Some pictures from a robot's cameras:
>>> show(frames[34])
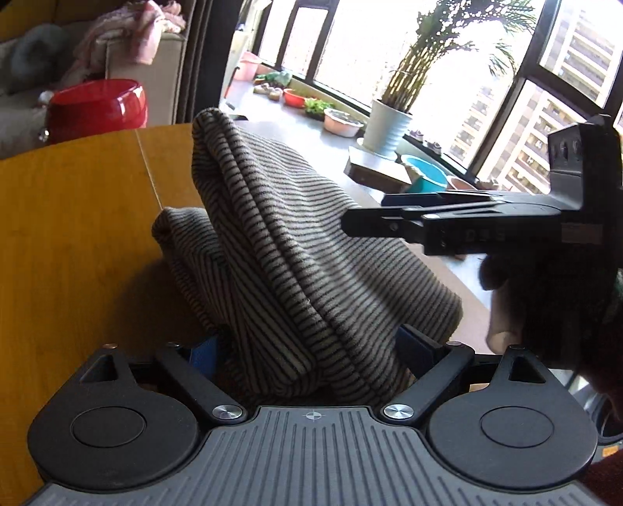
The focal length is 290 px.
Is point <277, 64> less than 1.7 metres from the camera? no
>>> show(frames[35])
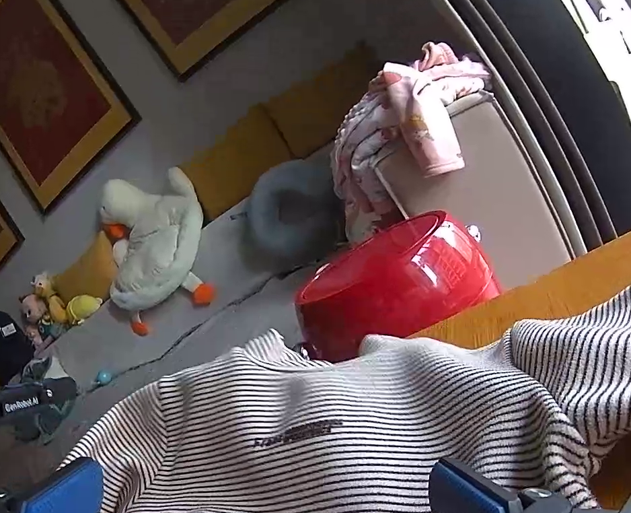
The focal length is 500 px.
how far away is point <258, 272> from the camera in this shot 1.58 metres
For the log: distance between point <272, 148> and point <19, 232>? 1.37 metres
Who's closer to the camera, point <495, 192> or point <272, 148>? point <495, 192>
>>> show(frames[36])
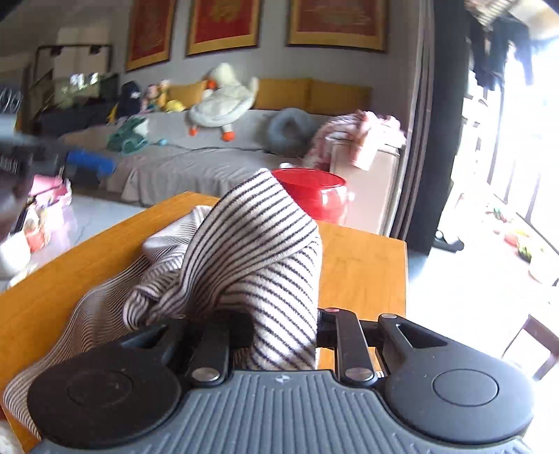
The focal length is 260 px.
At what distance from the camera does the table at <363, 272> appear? 0.38 metres
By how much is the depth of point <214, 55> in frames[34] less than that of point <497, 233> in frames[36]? 0.86 metres
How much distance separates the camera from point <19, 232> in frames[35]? 2.12 metres
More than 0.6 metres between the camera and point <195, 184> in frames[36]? yes
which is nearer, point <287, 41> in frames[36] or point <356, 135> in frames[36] point <356, 135> in frames[36]
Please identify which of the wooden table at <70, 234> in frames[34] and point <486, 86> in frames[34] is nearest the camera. the wooden table at <70, 234> in frames[34]
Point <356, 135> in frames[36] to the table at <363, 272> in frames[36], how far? 0.64 metres
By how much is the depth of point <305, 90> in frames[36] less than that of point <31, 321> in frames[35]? 0.66 metres
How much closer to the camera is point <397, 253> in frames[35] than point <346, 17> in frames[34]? 1.55 metres
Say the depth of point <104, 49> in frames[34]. 0.51 metres
